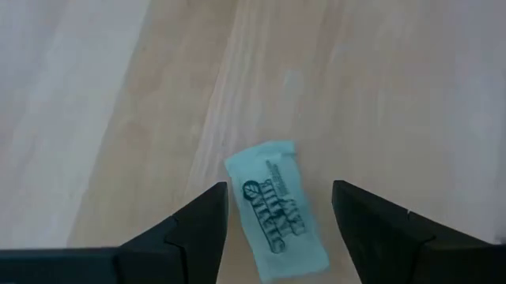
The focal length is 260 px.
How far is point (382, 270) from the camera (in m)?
0.073
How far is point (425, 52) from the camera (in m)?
0.122
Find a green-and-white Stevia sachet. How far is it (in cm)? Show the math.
Location: (277, 209)
Opposite edges: (241, 222), (308, 202)
Apparent size = √((308 − 241)² + (222 − 202)²) = 70 px
Actual size ≈ 3.0 cm
Depth = focal length × actual size / apparent size = 260 × 3.0 / 70 = 11.1 cm
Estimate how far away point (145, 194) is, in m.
0.116
